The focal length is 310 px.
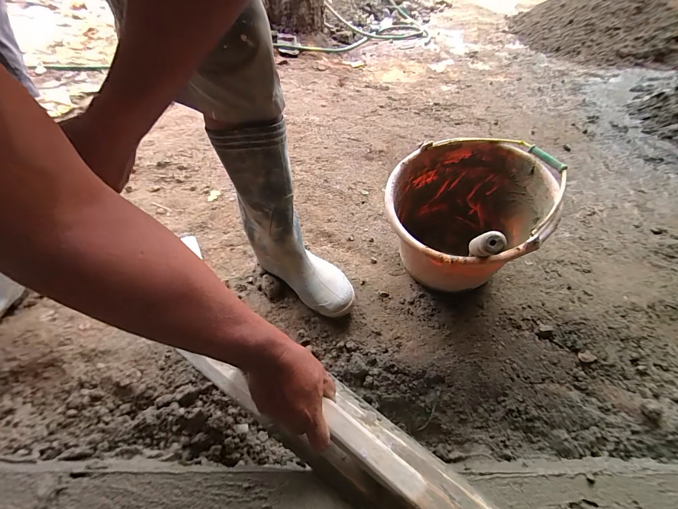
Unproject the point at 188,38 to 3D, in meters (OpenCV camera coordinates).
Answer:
(-0.161, -0.230, 0.332)

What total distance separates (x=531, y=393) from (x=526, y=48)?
7.190 ft

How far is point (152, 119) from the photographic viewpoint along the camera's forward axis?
13.67 inches

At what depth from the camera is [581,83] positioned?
1.559 metres

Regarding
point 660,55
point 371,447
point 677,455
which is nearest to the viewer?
point 371,447

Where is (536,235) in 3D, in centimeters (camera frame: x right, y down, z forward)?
(30.6, -2.9, 48.0)

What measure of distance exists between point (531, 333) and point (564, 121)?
1.119 meters

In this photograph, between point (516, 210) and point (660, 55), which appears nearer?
point (516, 210)

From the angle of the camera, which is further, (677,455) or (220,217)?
(220,217)

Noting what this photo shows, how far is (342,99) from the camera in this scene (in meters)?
1.376

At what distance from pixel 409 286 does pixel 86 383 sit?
632mm

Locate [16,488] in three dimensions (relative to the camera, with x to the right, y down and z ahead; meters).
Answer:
(-0.386, 0.280, 0.371)

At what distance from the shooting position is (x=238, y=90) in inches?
16.47

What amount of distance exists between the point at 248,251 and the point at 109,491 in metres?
0.476

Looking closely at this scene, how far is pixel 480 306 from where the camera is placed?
0.641 m

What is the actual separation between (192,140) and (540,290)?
3.642ft

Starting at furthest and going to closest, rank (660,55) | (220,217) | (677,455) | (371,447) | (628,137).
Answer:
(660,55)
(628,137)
(220,217)
(677,455)
(371,447)

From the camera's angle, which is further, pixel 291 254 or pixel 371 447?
pixel 291 254

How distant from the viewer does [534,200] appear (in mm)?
591

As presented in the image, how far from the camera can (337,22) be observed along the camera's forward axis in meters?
2.027

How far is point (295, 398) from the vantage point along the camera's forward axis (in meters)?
0.353

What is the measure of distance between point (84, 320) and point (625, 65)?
2525mm

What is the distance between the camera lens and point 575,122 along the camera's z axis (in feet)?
4.122
